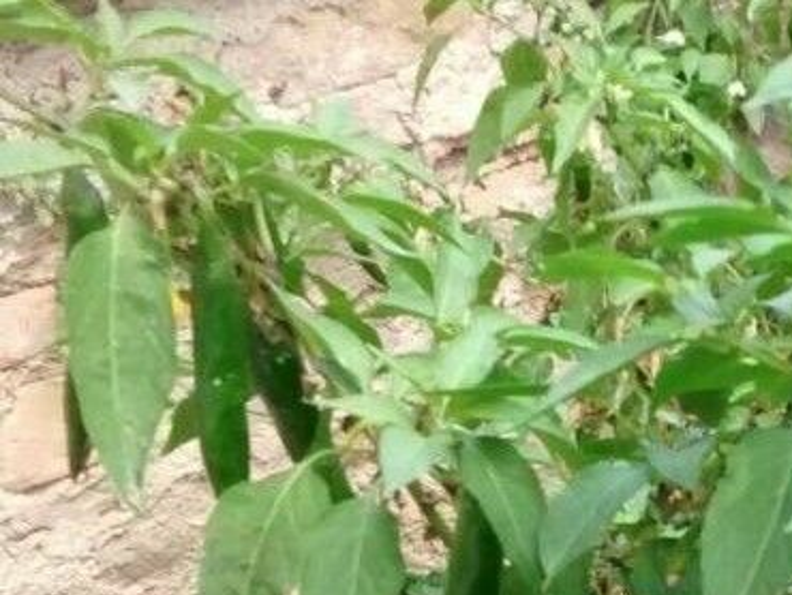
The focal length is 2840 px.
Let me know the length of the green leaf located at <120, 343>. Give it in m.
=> 0.096 m
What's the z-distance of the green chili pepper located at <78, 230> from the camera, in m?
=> 1.026 m
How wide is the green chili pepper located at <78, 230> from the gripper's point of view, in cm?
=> 1.5 cm
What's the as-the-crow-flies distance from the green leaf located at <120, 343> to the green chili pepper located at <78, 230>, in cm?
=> 8.5 cm
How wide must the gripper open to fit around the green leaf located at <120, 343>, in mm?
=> 35 mm
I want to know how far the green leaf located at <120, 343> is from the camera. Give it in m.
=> 0.959 m
